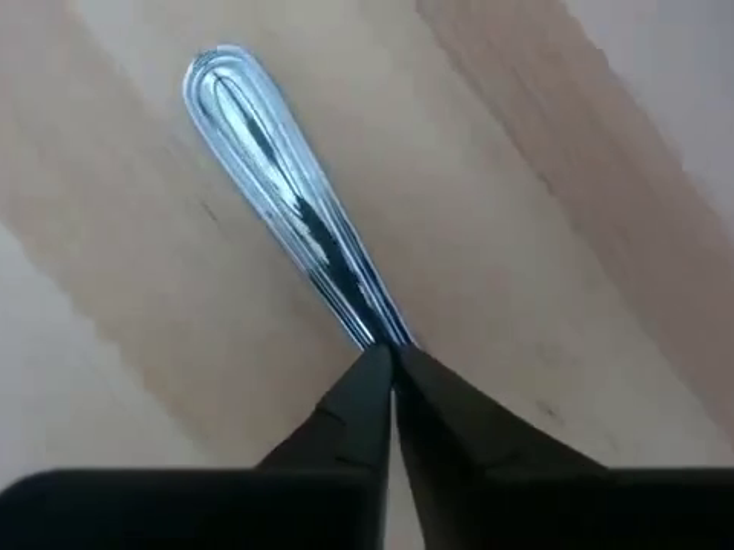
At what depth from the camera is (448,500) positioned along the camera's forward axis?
0.070 m

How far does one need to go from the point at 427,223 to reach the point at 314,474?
0.275ft

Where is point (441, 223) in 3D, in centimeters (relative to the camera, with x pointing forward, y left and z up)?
(11.3, -1.6, 1.1)

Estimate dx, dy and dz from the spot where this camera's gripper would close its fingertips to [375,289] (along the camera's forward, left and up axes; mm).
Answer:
(1, 3, 16)

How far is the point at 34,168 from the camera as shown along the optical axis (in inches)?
4.20

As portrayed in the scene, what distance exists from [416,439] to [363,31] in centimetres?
8.5

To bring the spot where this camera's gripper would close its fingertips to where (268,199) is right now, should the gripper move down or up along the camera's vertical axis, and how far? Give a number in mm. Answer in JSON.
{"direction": "up", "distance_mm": 36}

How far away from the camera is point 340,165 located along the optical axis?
111 mm

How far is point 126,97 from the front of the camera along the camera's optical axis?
107mm

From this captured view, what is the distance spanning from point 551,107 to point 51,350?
0.412 feet

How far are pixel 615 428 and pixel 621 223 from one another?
0.048 m

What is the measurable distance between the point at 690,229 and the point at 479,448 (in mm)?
86

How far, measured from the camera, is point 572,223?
0.114m

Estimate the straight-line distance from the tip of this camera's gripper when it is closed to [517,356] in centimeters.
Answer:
3.0

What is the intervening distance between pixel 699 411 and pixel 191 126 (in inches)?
5.27

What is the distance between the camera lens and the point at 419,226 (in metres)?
0.113

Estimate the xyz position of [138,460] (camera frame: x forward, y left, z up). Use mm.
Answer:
(112, 53, -43)

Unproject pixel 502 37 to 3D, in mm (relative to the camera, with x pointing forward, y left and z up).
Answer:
(111, -30, 52)

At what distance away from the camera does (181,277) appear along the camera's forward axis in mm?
110

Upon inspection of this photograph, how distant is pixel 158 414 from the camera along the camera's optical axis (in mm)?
112

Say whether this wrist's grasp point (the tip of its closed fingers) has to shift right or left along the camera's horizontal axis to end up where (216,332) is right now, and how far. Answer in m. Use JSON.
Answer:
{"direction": "left", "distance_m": 0.039}

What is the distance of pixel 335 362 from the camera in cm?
11.3
